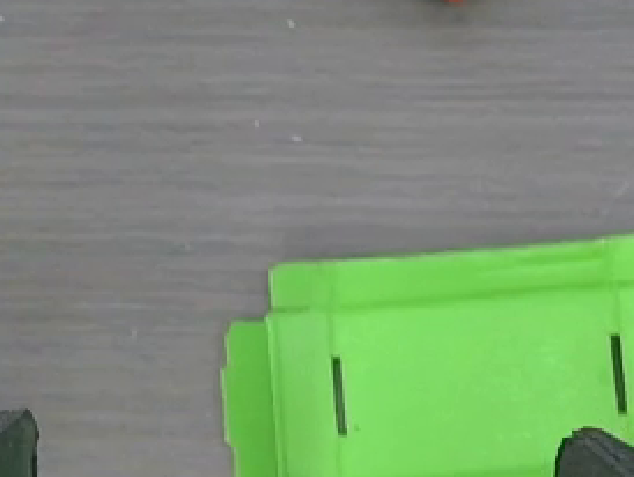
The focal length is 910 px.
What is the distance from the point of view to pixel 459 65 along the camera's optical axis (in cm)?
45.7

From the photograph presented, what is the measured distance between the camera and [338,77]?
0.46m

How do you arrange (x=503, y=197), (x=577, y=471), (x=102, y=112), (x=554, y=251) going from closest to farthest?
(x=577, y=471)
(x=554, y=251)
(x=503, y=197)
(x=102, y=112)

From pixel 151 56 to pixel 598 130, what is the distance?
225 mm

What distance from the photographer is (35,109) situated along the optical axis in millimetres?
467

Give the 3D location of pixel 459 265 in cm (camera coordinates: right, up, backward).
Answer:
(6.3, -1.2, -40.4)

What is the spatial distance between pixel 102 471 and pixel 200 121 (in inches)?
6.95

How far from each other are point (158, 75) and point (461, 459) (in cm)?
24.2

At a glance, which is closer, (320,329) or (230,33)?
(320,329)

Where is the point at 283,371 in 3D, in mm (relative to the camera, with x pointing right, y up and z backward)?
(-15, -60, -402)

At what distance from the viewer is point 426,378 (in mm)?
398

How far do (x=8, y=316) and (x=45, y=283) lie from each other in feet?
0.08

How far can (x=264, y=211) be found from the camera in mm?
439

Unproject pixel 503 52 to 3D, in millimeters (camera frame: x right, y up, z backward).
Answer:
(92, 91, -458)

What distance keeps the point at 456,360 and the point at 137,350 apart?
0.484 feet

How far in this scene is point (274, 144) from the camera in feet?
1.48

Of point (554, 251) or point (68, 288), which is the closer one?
point (554, 251)

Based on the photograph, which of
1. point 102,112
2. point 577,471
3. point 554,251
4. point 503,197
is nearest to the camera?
point 577,471

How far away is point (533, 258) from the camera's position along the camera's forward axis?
15.82 inches

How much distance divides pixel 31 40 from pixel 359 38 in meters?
0.17

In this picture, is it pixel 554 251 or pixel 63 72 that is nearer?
pixel 554 251

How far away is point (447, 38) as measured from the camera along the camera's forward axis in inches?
18.23

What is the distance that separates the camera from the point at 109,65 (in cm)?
47.3
